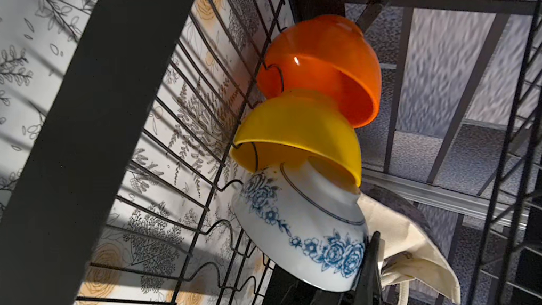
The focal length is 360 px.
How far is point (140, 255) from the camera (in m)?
0.259
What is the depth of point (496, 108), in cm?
51.1
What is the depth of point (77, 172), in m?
0.127
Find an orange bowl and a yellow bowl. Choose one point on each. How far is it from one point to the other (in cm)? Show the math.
Orange bowl: at (321, 55), depth ≈ 26.5 cm
Yellow bowl: at (296, 126), depth ≈ 26.0 cm
Difference across the image ≈ 5.4 cm
Depth difference = 26.5 - 26.0 = 0.5 cm
Straight-line distance = √(difference across the image² + depth difference²) = √(5.4² + 0.5²) = 5.4 cm
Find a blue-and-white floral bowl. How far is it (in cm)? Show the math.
Pixel: (299, 213)
Edge pixels: (254, 174), (361, 262)
Apparent span = √((361 - 254)² + (262 - 174)²) = 139 px
Physical span ≈ 9.1 cm
Distance from the camera = focal length × physical span / apparent span = 360 × 9.1 / 139 = 23.6 cm
